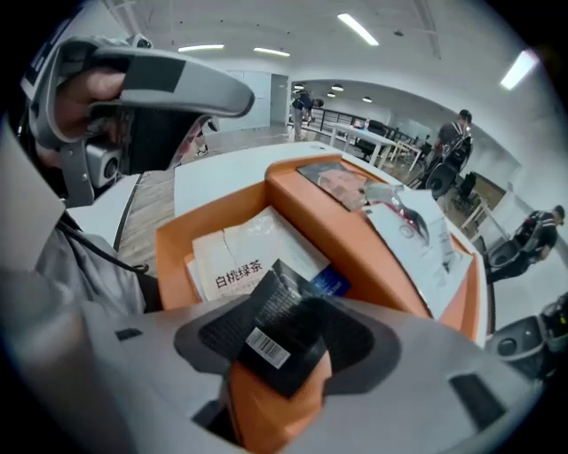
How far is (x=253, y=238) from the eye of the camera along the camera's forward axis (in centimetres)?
13.6

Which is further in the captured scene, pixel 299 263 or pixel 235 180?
pixel 235 180

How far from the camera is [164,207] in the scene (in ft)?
4.213

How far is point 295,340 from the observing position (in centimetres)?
8.5

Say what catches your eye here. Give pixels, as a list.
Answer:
- barcode (267, 348)

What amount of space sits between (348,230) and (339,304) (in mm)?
53

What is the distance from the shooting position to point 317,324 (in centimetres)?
8.8

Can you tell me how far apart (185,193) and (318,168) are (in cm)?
25.5

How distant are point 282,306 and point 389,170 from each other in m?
3.783

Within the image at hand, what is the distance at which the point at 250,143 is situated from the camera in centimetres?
304.7

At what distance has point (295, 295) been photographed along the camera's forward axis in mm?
97

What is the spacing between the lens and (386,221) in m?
0.093

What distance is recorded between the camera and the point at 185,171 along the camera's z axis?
30.0 cm

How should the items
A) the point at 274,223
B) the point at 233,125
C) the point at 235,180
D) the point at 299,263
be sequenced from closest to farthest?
the point at 299,263
the point at 274,223
the point at 235,180
the point at 233,125

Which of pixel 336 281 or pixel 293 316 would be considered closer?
pixel 293 316

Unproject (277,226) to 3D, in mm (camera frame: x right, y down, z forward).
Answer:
(-9, -4, 146)

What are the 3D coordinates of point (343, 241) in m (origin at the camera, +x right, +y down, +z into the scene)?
(0.041, 0.008, 0.090)

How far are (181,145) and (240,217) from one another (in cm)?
9.7
